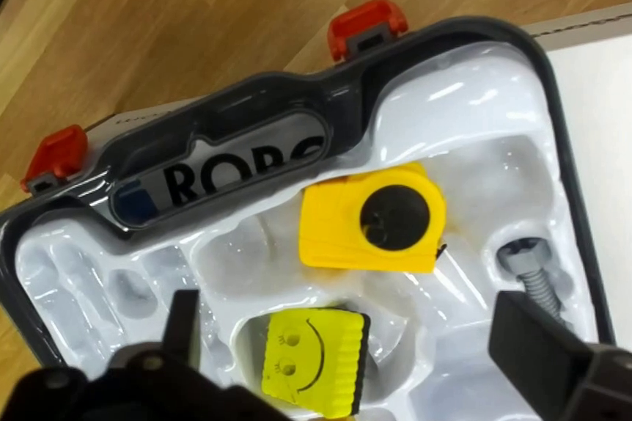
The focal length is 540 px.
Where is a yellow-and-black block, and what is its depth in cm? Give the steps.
Pixel: (321, 227)
Edge pixels: (300, 212), (446, 219)
Apparent span = √((446 - 300)² + (219 - 212)²) = 146 px
Actual span ≈ 6.3 cm
Depth = focal length × actual span / apparent span = 540 × 6.3 / 146 = 23.3 cm
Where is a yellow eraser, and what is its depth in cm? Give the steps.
Pixel: (296, 359)
Edge pixels: (312, 411), (317, 307)
Apparent span = √((317 - 312)² + (411 - 307)²) = 104 px
Actual span ≈ 4.9 cm
Depth = focal length × actual span / apparent span = 540 × 4.9 / 104 = 25.4 cm
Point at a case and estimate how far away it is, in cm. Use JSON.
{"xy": [460, 88], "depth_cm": 20.0}
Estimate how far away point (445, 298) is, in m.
0.272
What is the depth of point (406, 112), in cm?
20.5
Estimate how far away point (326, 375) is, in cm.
24.9
